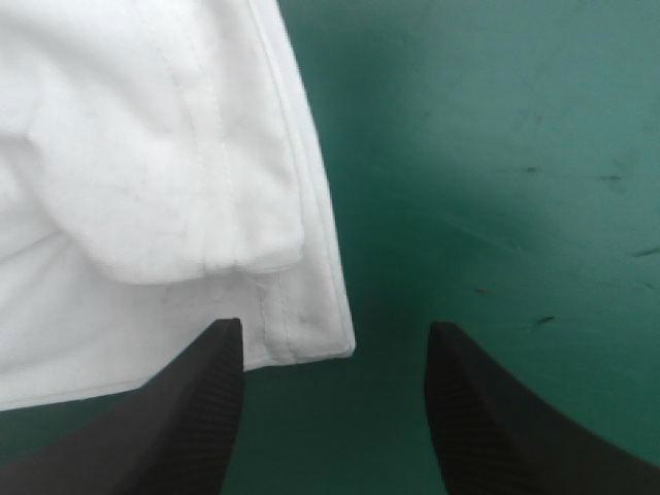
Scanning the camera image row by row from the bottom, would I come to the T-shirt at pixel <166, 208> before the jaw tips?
no
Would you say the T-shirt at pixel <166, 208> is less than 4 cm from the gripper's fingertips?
no
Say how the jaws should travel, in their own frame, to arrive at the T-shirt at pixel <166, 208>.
left 4.0 cm / up 3.4 cm / forward 1.2 cm
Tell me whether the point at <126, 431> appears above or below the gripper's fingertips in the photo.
below
